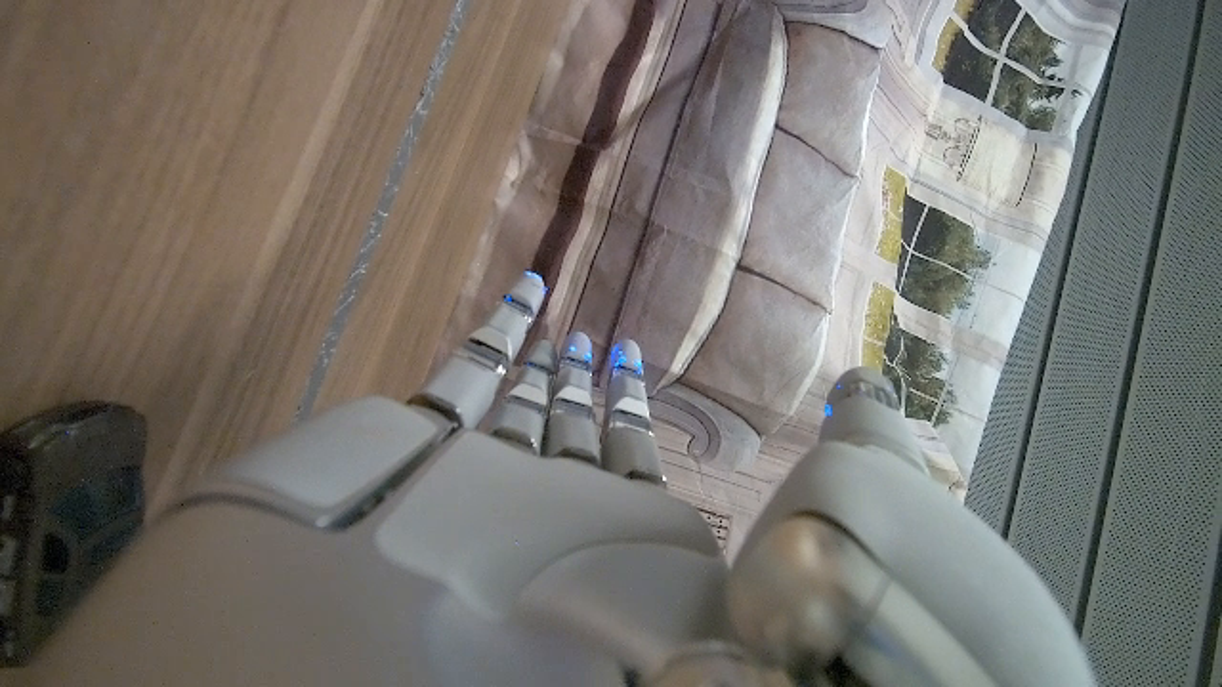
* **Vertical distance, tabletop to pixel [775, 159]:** 12.2 inches
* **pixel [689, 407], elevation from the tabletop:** 12.3 inches
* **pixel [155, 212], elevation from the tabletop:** 0.0 inches
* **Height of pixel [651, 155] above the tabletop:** 6.3 inches
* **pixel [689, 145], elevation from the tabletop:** 7.9 inches
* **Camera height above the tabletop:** 4.9 inches
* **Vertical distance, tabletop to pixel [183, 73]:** 0.0 inches
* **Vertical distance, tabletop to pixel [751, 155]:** 10.9 inches
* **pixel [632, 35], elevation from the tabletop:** 3.4 inches
